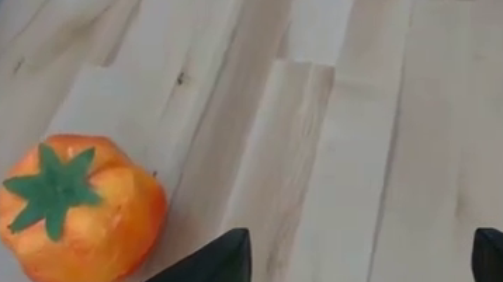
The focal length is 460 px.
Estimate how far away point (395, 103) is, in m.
0.30
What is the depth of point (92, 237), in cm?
20.4
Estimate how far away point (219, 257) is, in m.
0.09
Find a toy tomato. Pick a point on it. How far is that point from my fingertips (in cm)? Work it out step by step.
Where the fingertips would meet: at (362, 252), depth ≈ 11.0 cm
Toy tomato: at (80, 201), depth ≈ 20.6 cm
Forward = object depth - fingertip depth = 20.6 - 11.0 = 9.6 cm
Right of the fingertips ≈ -11.9 cm
Down from the fingertips ≈ -0.6 cm
Distance = sqrt(forward^2 + right^2 + down^2) = sqrt(9.6^2 + (-11.9)^2 + (-0.6)^2) = 15.3 cm
